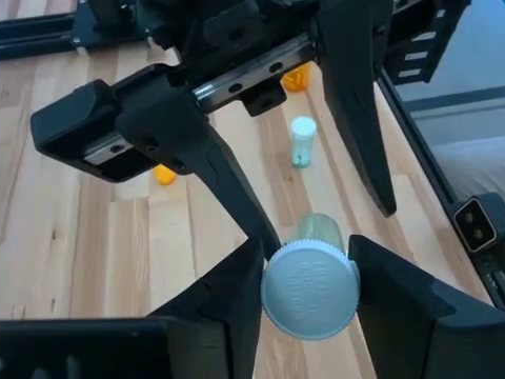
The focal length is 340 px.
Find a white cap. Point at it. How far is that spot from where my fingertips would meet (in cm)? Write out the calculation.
Where the fingertips would meet: at (305, 252), depth ≈ 11.0 cm
White cap: at (310, 275), depth ≈ 8.8 cm
Forward = object depth - fingertip depth = 8.8 - 11.0 = -2.2 cm
Right of the fingertips ≈ -0.1 cm
Down from the fingertips ≈ 0.2 cm
Total distance = √(forward² + right² + down²) = √((-2.2)² + (-0.1)² + 0.2²) = 2.2 cm
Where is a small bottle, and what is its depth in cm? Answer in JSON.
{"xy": [304, 125], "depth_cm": 35.7}
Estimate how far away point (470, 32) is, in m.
1.89
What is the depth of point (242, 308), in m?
0.07
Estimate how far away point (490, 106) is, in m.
1.58
